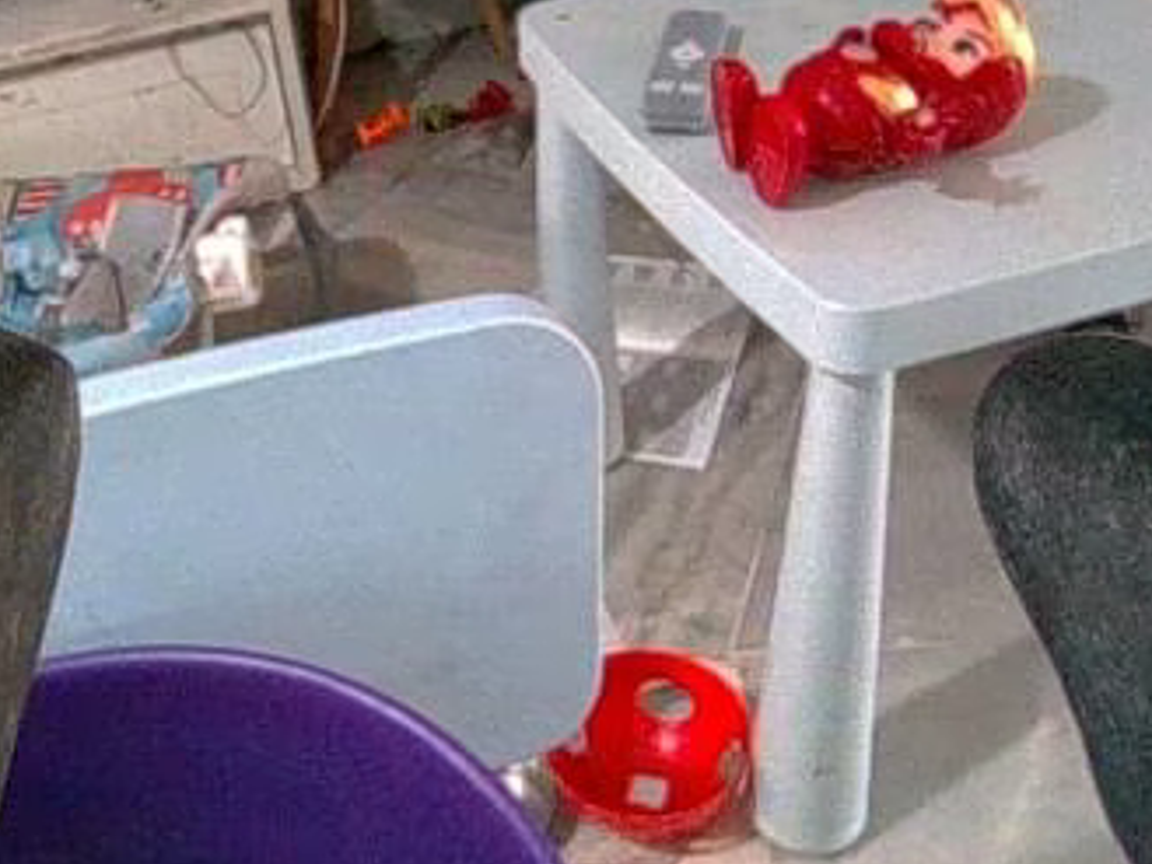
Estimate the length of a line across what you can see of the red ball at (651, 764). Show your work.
True span ≈ 14.3 cm
Endpoints: (616, 834), (704, 659)
Apparent span = √((704 - 616)² + (834 - 659)²) = 196 px
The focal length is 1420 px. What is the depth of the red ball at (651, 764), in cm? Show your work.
Distance from the camera = focal length × true span / apparent span = 1420 × 14.3 / 196 = 103.6 cm
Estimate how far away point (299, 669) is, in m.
0.42
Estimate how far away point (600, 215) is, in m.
1.19
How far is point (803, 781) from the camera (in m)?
0.95
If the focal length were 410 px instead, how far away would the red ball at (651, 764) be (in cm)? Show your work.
Distance from the camera = focal length × true span / apparent span = 410 × 14.3 / 196 = 29.9 cm
